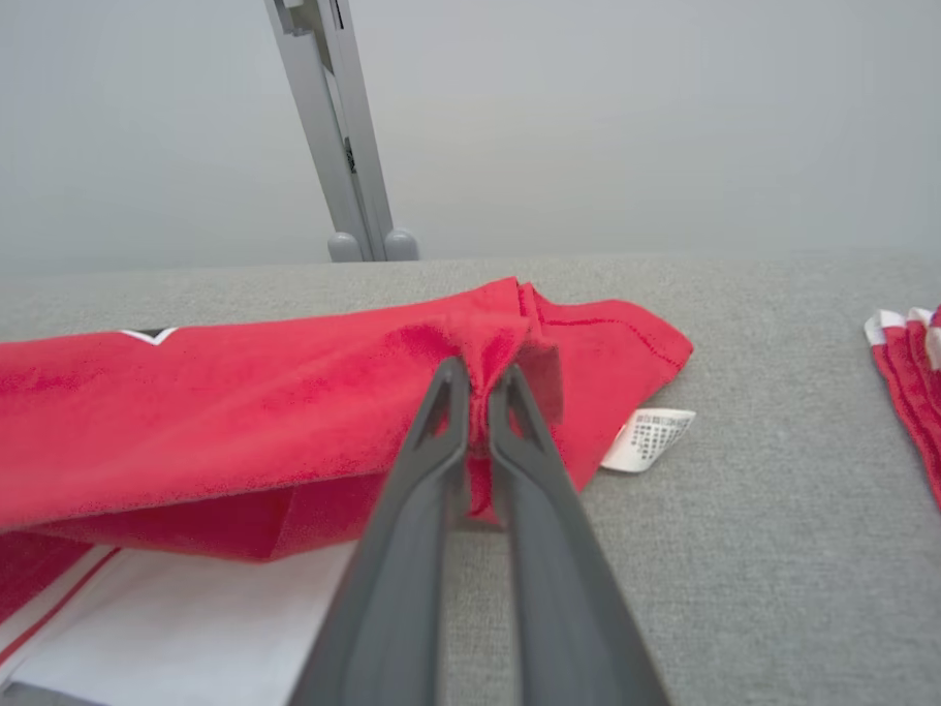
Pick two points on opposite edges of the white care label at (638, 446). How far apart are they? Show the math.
Real size ≈ 3.3 cm
Endpoints: (618, 472), (670, 408)
Apparent size = √((670 - 618)² + (472 - 408)²) = 82 px
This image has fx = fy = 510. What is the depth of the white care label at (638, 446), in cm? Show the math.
Depth = focal length × real size / apparent size = 510 × 3.3 / 82 = 20.5 cm
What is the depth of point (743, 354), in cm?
25.0
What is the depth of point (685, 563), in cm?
17.4
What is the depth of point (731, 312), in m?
0.277
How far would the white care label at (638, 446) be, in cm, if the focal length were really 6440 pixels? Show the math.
Depth = focal length × real size / apparent size = 6440 × 3.3 / 82 = 259.2 cm
